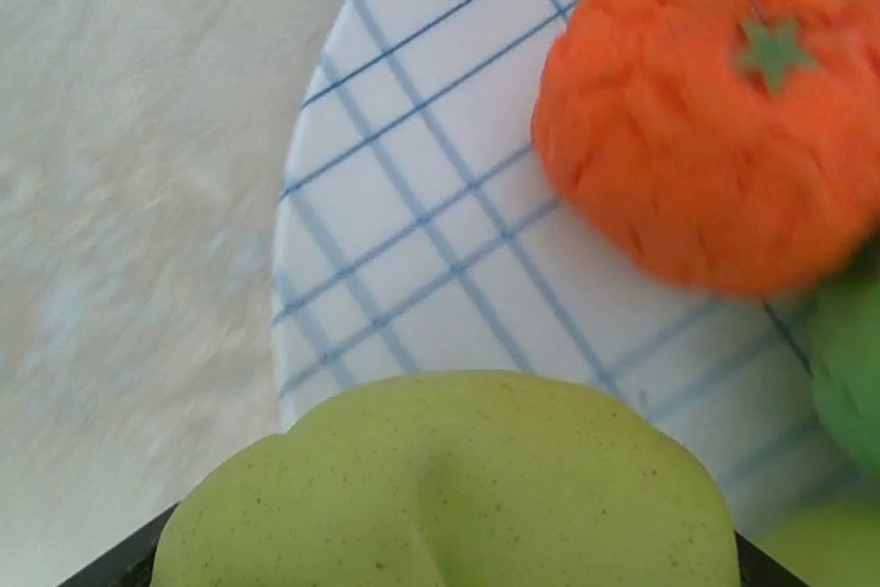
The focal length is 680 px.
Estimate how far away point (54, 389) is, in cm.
14.8
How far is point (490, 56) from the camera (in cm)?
14.0
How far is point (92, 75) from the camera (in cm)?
14.8
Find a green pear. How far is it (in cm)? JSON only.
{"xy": [437, 565], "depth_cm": 7.1}
